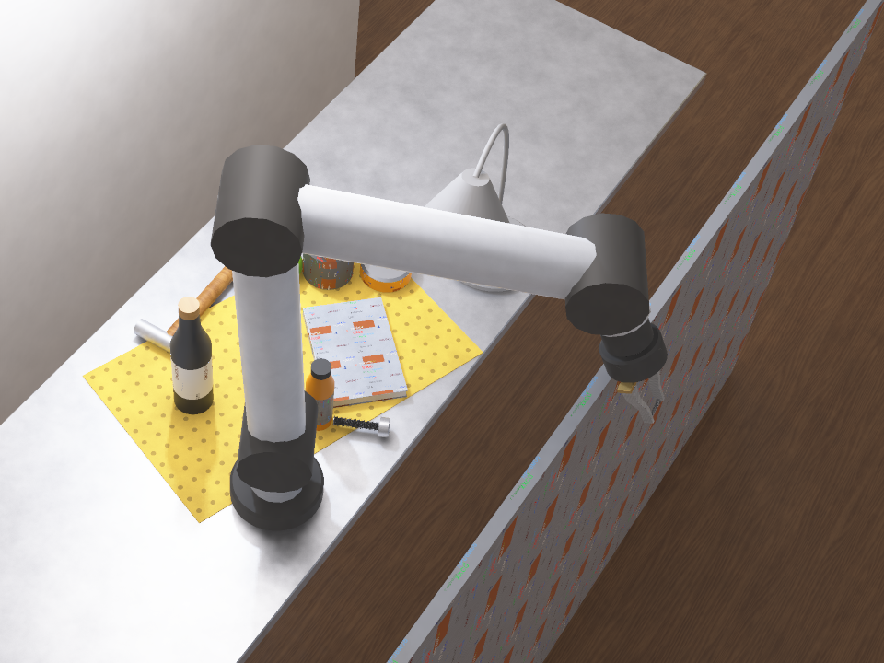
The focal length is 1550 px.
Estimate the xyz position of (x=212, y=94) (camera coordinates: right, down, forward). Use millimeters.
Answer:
(-439, -453, 2967)

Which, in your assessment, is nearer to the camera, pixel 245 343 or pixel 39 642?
pixel 245 343

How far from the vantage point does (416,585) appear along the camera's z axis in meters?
3.081

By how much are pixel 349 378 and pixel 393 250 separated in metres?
0.613

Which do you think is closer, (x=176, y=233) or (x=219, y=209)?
(x=219, y=209)

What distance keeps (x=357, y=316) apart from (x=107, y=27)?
2.071 ft

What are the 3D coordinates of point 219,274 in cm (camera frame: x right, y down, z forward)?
(-35.7, -9.1, 249.1)

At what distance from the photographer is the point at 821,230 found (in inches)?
148.61

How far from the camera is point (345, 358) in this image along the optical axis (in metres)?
2.422

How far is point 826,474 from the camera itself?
131.39 inches

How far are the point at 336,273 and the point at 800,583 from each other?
1.280m

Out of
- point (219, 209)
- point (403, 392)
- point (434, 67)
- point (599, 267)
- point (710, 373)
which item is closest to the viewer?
point (219, 209)

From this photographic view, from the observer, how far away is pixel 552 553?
2.377 meters

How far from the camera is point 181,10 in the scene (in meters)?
2.718

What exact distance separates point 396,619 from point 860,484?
105.7 cm

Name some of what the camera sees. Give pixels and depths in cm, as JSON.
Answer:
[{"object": "bolt", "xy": [366, 424], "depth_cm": 234.8}]

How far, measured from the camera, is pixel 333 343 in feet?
7.996

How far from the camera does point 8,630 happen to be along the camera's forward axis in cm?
211.4
